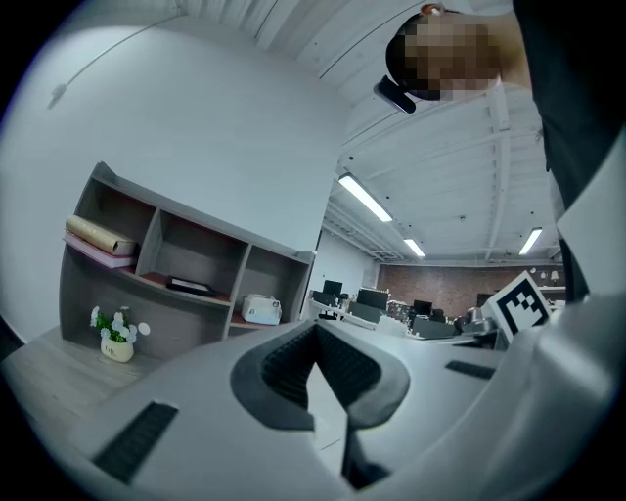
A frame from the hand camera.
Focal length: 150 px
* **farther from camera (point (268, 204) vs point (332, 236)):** point (332, 236)
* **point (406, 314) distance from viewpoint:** 2.2m
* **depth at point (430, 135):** 1.1m
